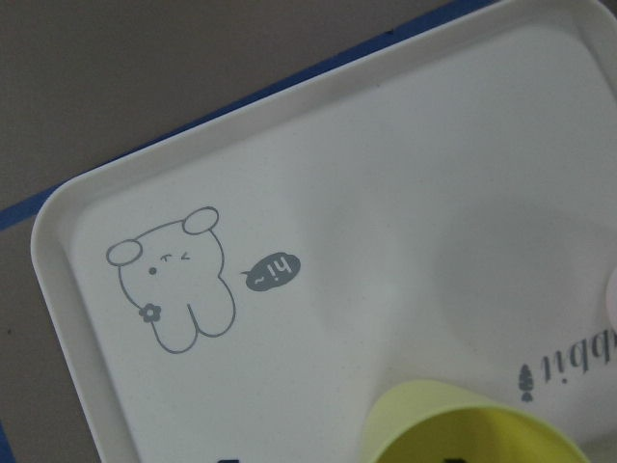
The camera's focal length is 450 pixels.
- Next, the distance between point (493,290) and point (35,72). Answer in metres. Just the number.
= 0.263
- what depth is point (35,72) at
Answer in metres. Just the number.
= 0.239
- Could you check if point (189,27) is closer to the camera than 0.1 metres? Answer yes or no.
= no
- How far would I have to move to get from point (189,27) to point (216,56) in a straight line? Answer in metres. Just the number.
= 0.022
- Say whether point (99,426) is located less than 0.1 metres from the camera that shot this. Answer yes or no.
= no
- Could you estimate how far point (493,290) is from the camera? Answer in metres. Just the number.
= 0.218
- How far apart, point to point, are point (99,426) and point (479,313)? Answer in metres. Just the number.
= 0.188
